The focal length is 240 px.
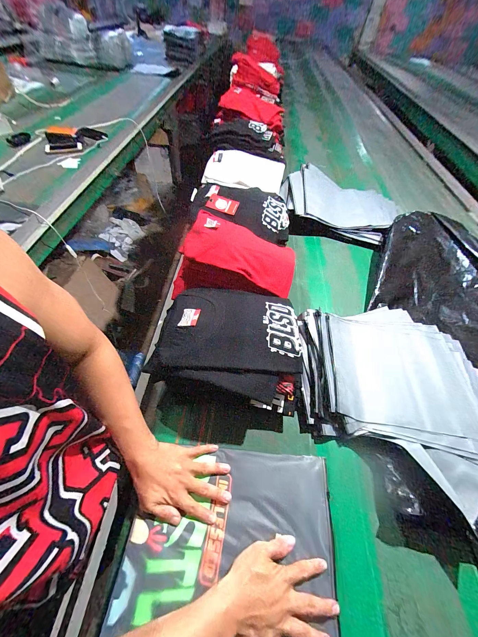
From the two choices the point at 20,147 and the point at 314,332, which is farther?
the point at 20,147

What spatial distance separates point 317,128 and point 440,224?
1.759 metres

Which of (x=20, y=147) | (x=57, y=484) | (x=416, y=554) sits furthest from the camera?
(x=20, y=147)

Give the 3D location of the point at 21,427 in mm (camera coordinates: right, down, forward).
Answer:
(-196, 98, 215)

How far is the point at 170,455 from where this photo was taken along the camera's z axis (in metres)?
0.437

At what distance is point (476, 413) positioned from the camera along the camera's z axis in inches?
22.11

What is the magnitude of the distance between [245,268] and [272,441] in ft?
1.294

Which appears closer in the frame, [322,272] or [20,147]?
[322,272]

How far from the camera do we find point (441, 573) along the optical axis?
0.405 meters

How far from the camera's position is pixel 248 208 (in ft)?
2.448

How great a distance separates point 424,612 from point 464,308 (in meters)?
0.778

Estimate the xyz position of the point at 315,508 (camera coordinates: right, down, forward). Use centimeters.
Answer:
(13.7, 34.2, 42.9)

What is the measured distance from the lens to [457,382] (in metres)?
0.610

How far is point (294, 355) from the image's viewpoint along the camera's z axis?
0.479 m

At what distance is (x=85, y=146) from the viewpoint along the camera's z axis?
119.2cm

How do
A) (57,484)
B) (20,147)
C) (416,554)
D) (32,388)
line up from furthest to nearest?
(20,147), (416,554), (57,484), (32,388)

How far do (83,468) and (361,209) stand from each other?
1.434 m

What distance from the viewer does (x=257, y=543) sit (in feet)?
1.262

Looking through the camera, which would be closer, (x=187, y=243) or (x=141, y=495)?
(x=141, y=495)

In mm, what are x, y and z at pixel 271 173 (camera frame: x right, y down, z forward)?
(132, -597, 981)

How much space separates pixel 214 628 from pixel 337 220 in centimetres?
142.4

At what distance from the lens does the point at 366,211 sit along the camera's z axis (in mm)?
1211

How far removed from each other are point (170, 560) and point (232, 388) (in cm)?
27.8
